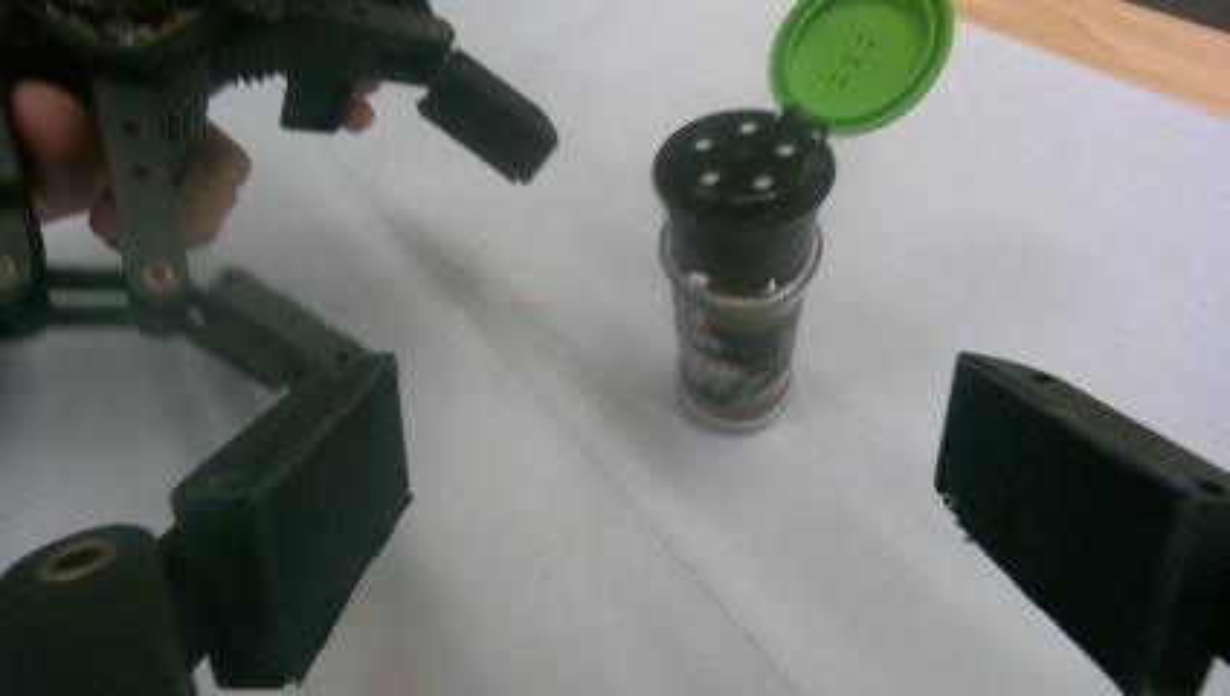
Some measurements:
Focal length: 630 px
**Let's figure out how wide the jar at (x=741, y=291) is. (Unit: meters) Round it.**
I'd say 0.04 m.

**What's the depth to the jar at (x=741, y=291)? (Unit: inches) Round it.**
Estimated at 6 in.

